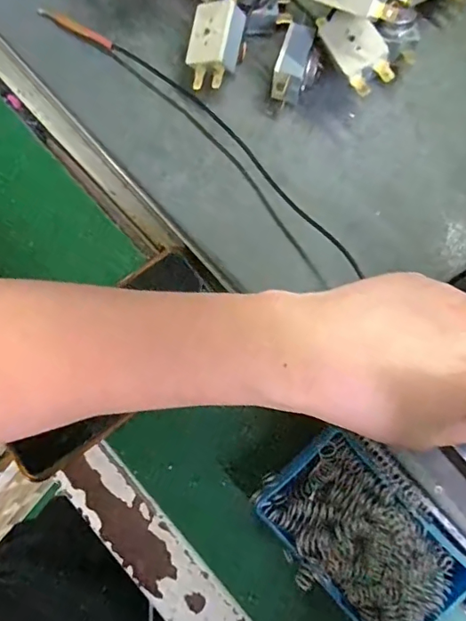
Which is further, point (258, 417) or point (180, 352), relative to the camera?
point (258, 417)

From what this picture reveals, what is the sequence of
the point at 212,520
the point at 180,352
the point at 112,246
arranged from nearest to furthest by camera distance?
1. the point at 180,352
2. the point at 212,520
3. the point at 112,246

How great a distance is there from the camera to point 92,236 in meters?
0.35

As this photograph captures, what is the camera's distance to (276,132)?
0.32 m

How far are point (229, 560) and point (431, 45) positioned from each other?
0.36 metres

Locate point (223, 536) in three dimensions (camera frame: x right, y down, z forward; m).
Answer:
(-0.006, 0.143, 0.315)

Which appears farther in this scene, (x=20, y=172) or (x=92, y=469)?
(x=20, y=172)

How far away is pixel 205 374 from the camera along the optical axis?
0.664 ft

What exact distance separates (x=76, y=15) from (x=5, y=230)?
15.7 cm

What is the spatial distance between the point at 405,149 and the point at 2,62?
306 millimetres

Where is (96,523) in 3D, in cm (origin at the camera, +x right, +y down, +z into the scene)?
(-8.7, 13.6, 31.7)

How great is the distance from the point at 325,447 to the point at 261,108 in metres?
0.22

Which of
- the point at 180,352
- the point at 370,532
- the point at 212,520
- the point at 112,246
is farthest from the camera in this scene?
the point at 112,246

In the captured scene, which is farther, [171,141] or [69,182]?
[69,182]

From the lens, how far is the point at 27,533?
44.3cm

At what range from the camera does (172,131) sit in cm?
32.6

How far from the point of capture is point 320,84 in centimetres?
33.1

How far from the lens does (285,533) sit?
0.941ft

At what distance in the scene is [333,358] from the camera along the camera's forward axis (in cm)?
20.2

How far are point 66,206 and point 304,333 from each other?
0.23 metres

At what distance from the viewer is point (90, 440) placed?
1.042 feet

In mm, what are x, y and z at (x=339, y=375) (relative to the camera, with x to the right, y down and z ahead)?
(43, 26, 201)

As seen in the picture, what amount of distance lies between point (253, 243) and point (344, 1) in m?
0.14
